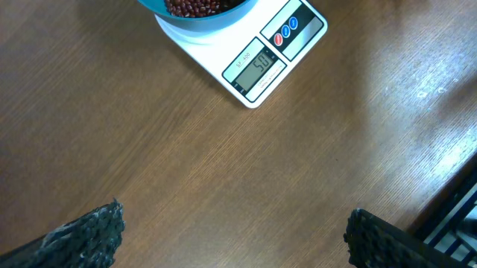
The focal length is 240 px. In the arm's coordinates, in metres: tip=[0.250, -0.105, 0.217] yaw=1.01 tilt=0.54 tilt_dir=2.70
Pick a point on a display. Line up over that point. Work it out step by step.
Display: at (261, 64)
Where the gripper would land: (249, 173)
Offset right in the picture: about 0.014 m
Offset up in the picture: about 0.141 m
Picture right, in the arm's axes = (cos(yaw), sin(yaw)) = (cos(1.01), sin(1.01)) = (0.532, 0.847)
Picture up, in the arm's axes = (-sin(yaw), cos(yaw)) = (-0.847, 0.532)
Move = offset right * picture right + offset up * picture up = 0.014 * (0.532, 0.847) + 0.141 * (-0.847, 0.532) = (-0.112, 0.087) m
Goal = tip + move = (0.250, -0.105) + (-0.112, 0.087) = (0.138, -0.018) m
Length of the move = sqrt((-0.112)^2 + 0.087^2) = 0.142 m
Lined up before the move (within 0.02 m)? 0.142 >= 0.02, so no
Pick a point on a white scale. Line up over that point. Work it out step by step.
White scale: at (249, 53)
Where the gripper would land: (249, 173)
Offset right in the picture: about -0.001 m
Offset up in the picture: about 0.154 m
Picture right, in the arm's axes = (cos(yaw), sin(yaw)) = (cos(1.01), sin(1.01)) = (0.532, 0.847)
Picture up, in the arm's axes = (-sin(yaw), cos(yaw)) = (-0.847, 0.532)
Move = offset right * picture right + offset up * picture up = -0.001 * (0.532, 0.847) + 0.154 * (-0.847, 0.532) = (-0.131, 0.081) m
Goal = tip + move = (0.250, -0.105) + (-0.131, 0.081) = (0.119, -0.024) m
Length of the move = sqrt((-0.131)^2 + 0.081^2) = 0.154 m
Lined up before the move (within 0.02 m)? 0.154 >= 0.02, so no
